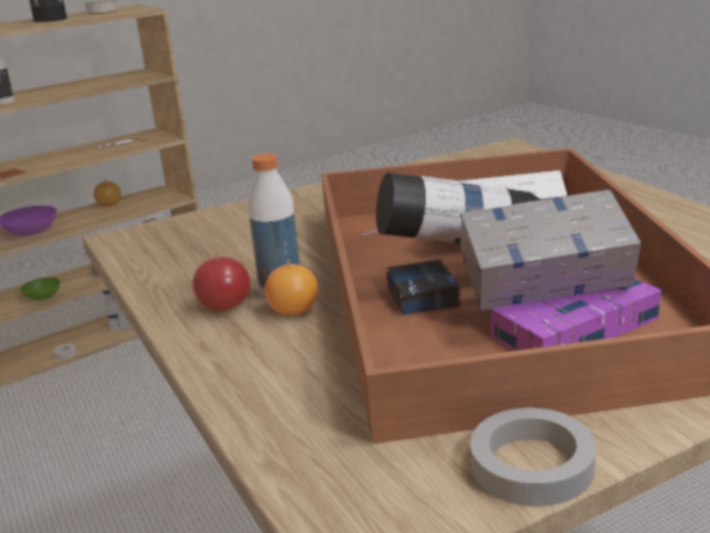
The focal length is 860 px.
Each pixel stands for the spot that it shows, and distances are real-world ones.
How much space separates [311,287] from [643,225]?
0.43 m

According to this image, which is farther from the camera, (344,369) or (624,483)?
(344,369)

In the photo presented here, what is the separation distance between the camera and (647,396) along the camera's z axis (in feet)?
2.67

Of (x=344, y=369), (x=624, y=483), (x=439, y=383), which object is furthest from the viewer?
(x=344, y=369)

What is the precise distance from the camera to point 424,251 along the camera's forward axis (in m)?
1.19

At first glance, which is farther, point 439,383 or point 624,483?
point 439,383

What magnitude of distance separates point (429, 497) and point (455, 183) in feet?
1.42

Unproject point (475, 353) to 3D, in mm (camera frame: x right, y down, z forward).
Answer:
(131, 95, 928)

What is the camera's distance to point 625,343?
78.6 centimetres

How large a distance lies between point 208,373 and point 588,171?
0.65m

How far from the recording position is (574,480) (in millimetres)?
698

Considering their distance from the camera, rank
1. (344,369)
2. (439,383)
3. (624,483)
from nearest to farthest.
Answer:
(624,483) < (439,383) < (344,369)

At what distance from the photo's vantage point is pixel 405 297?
1.01m

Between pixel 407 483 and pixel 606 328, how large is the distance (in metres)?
0.31

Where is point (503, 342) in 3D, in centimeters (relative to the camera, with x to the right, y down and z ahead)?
(16.4, 8.4, 93.8)

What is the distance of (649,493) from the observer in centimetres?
184.6

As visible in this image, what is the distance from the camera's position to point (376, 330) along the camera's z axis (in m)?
0.99

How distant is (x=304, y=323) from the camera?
103.3 centimetres

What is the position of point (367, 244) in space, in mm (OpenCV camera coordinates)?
(19, -31, 1231)

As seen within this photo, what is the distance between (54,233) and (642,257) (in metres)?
1.88

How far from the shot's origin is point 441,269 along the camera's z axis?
3.504 ft

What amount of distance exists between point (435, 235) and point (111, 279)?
1.530ft
